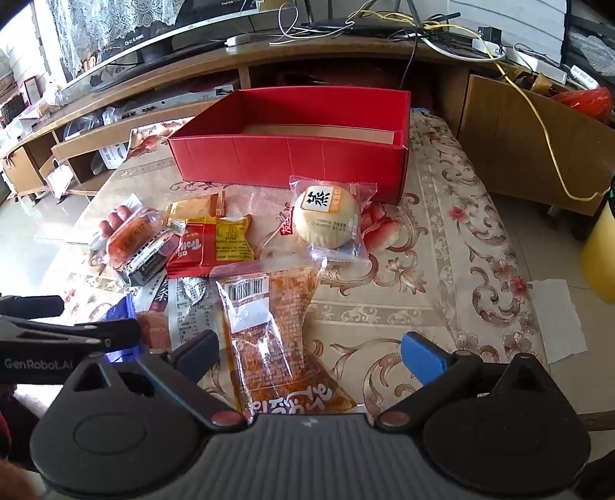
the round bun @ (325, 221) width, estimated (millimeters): 53
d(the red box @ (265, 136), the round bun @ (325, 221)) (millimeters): 119
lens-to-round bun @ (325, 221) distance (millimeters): 224
